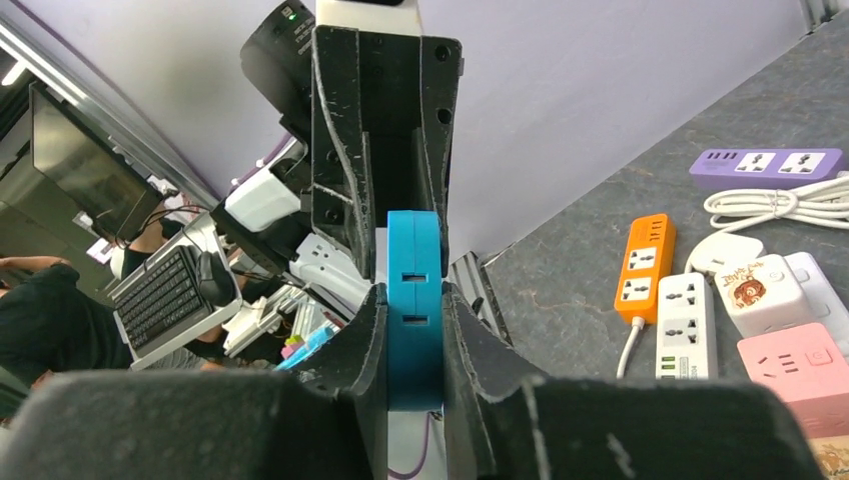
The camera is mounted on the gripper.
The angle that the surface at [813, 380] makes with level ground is 2°.
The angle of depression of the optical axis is 25°.
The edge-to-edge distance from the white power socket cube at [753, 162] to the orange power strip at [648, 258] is 99 mm.
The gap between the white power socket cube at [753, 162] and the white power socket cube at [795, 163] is 21 mm.
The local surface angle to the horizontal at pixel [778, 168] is 2°.
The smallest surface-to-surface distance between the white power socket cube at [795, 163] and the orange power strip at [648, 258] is 126 mm.
